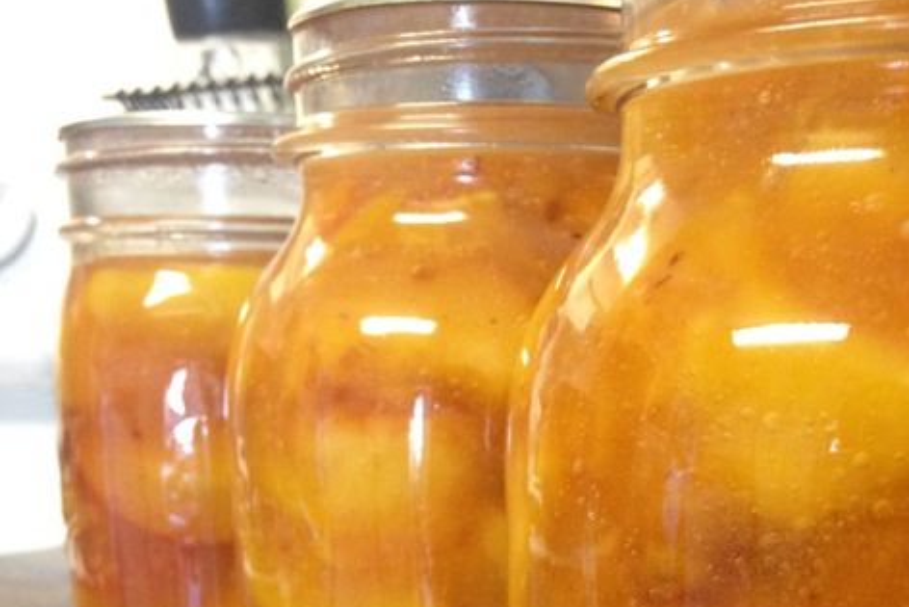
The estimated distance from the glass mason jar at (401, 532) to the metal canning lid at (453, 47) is seventy-four millimetres.
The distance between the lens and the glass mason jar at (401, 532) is three hundred forty-nine millimetres.
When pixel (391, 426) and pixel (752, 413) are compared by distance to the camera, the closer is pixel (752, 413).
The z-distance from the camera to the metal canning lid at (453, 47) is three hundred forty-nine millimetres.
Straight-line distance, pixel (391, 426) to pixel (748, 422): eighty-six millimetres.
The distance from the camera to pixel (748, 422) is two hundred seventy-four millimetres.
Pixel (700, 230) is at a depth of two hundred eighty-nine millimetres.
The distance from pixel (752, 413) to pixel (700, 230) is twenty-eight millimetres.
